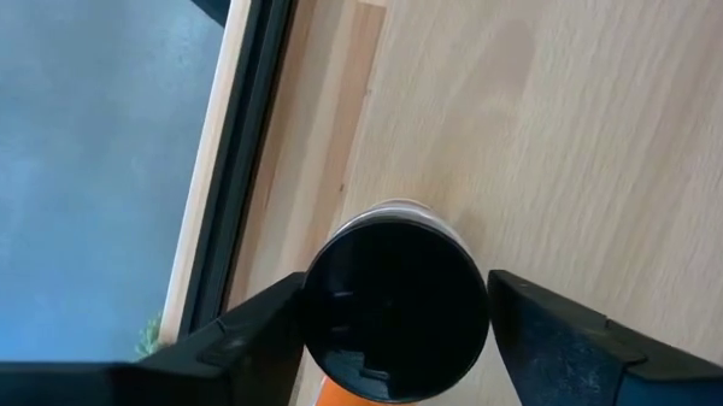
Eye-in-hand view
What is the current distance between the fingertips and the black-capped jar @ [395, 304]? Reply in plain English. Right now, the black-capped jar @ [395, 304] is 2.4 cm from the gripper tips.
